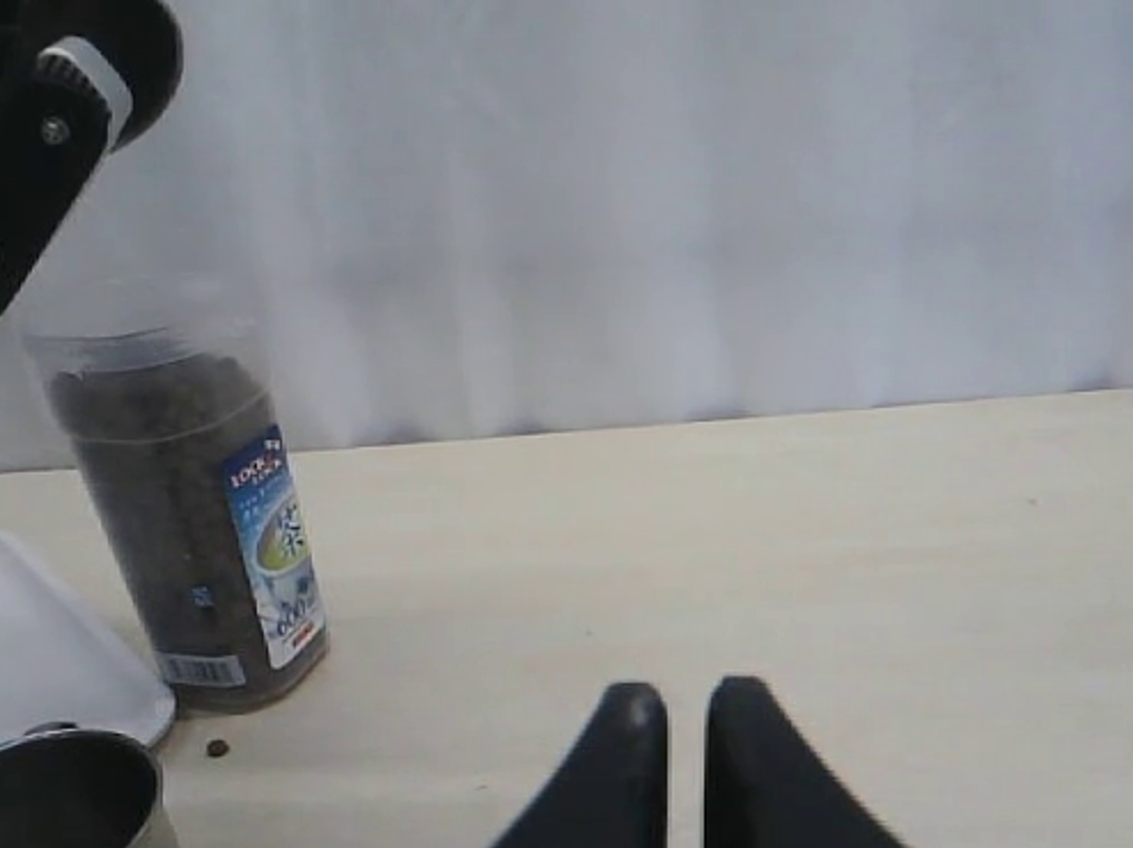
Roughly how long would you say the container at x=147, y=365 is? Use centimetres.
approx. 17.9 cm
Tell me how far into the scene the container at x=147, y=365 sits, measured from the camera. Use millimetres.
approx. 404 mm
